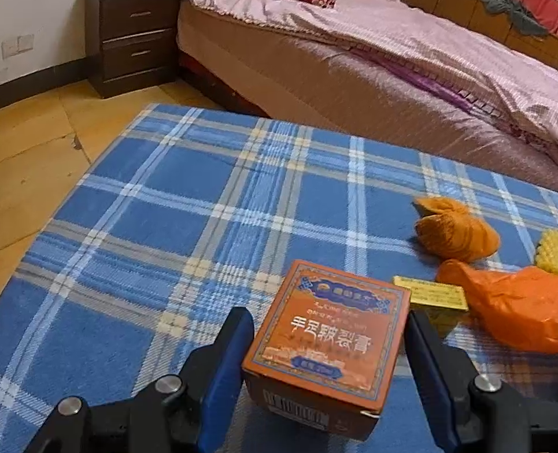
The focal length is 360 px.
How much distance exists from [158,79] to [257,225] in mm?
1648

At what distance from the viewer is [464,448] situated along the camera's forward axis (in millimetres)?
58

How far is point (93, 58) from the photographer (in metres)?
1.41

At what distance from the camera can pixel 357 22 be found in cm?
105.5

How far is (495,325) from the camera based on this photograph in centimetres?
15.7

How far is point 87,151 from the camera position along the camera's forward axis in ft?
3.85

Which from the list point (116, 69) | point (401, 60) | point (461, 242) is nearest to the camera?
point (461, 242)

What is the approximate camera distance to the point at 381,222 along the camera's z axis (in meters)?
0.23

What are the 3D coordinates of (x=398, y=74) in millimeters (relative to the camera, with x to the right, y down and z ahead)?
(307, -407, 846)

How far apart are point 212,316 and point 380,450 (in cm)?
9.9

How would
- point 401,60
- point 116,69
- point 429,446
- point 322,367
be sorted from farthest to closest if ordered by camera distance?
point 116,69
point 401,60
point 429,446
point 322,367

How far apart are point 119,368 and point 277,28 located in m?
1.16

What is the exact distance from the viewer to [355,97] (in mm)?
920

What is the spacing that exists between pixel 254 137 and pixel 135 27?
1.46m

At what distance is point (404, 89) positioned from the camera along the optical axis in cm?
82.6

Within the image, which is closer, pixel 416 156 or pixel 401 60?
pixel 416 156

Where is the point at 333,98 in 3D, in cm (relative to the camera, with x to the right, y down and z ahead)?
(15.0, -37.2, 97.7)

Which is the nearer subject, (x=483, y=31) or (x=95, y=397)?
(x=95, y=397)

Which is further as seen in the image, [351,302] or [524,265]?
[524,265]

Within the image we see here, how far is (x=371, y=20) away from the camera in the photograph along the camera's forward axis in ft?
3.84

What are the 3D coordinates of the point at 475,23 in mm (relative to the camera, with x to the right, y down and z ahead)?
(1658, -1811, 2405)

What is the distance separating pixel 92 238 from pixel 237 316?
128 millimetres

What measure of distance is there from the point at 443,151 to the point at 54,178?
47.87 inches
